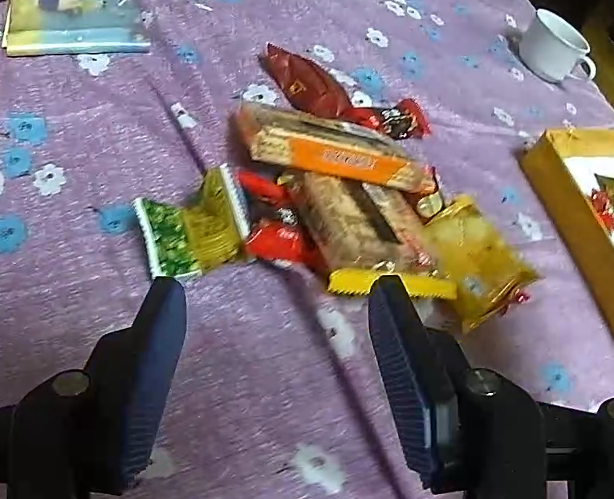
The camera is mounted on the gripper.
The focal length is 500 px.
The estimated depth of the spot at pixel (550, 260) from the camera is 13.9 inches.
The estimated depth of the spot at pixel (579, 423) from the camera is 2.8 inches.
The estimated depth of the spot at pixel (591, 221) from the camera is 13.6 inches.
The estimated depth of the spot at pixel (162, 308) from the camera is 3.9 inches.
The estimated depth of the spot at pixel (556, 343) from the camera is 12.1 inches.
